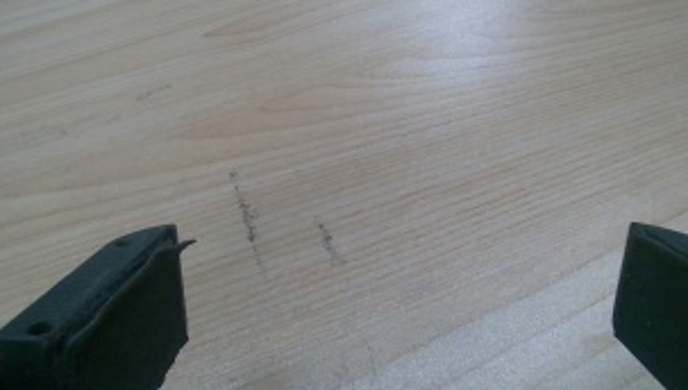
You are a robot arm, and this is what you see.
camera to pixel (173, 334) distance pls
(in millimetres) Number only.

87

Is it more than 300 millimeters from the camera to pixel (114, 89)?

No.

please estimate depth for pixel (398, 239)
(in millimetres) Number only.

148

How far is pixel (214, 155) from me, looking through this camera, in millimetres? Number only.

173

How far from pixel (214, 155) is pixel (398, 239), in millimetres? Number only.

72

distance pixel (364, 87) and pixel (169, 348)
(in millimetres) Number only.

129

